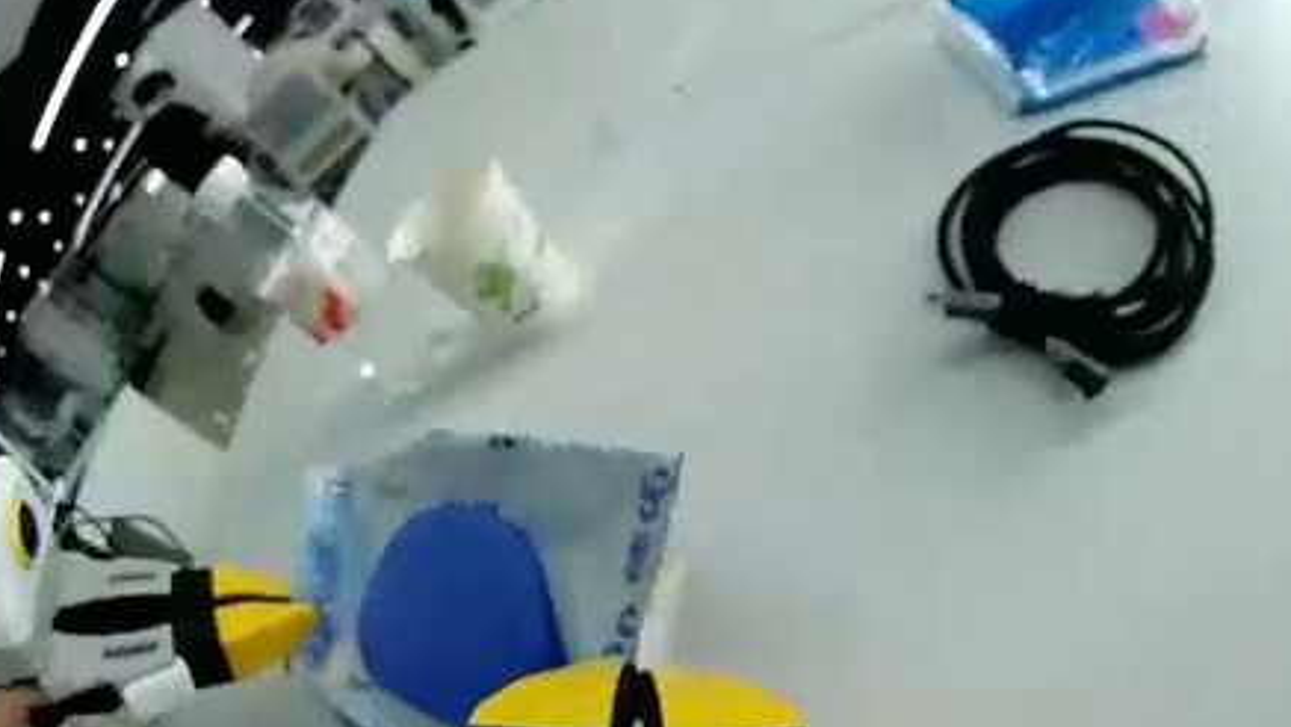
quick one: in the image, would the paper cup at pixel (474, 240) go down or up to get to the blue tissue pack at pixel (1076, 22)?
up

With the paper cup at pixel (474, 240) as the goal, is the required motion of the blue tissue pack at pixel (1076, 22) to the left or to the right in the image?
left

Is the paper cup at pixel (474, 240) too wide to grasp if the fingers open to 2 centimetres? Write 1 for yes and 0 for no.
1

